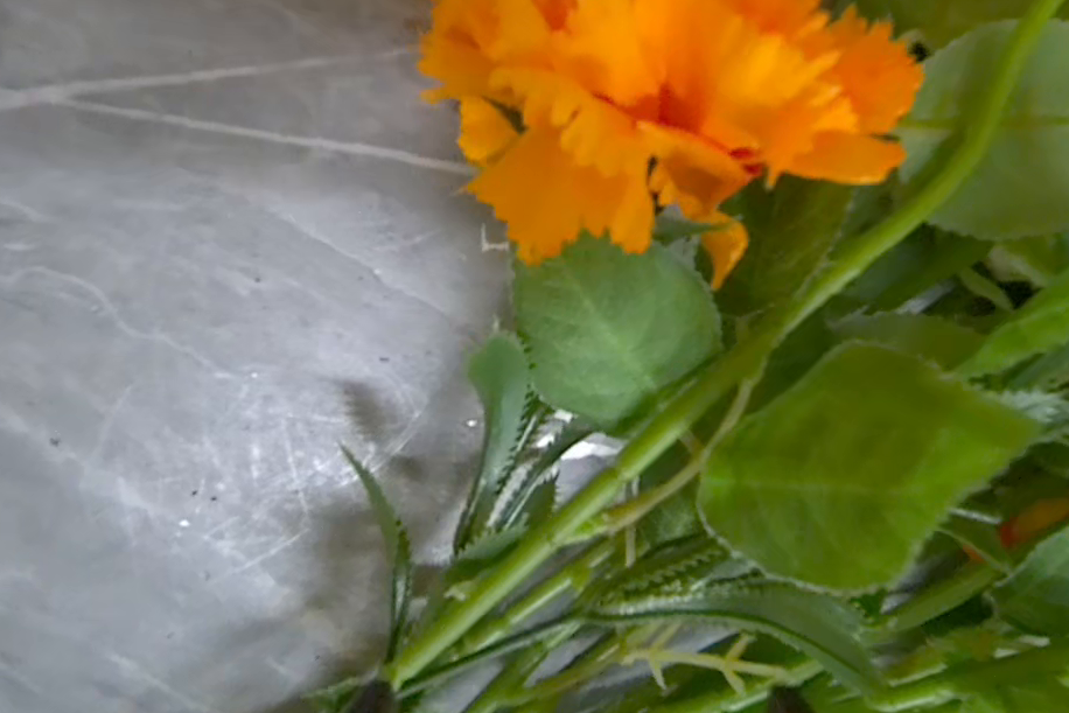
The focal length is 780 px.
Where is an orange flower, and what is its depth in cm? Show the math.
Position in the image: (650, 70)
Endpoints: (428, 76), (896, 121)
Apparent size = sqrt((896 - 428)^2 + (121 - 76)^2) = 470 px
Physical size ≈ 6.3 cm
Distance from the camera = focal length * physical size / apparent size = 780 * 6.3 / 470 = 10.5 cm
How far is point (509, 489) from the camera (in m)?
0.165
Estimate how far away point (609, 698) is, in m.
0.187
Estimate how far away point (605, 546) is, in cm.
15.5
